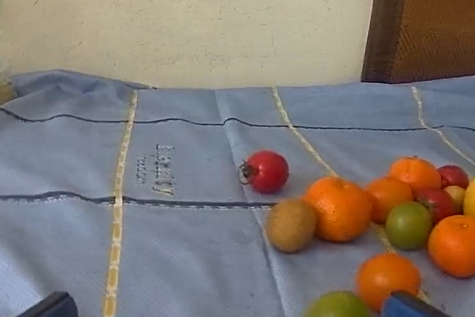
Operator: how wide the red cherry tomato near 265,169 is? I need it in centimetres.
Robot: Close to 3.0 cm.
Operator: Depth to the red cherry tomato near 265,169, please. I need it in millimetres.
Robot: Close to 318 mm.
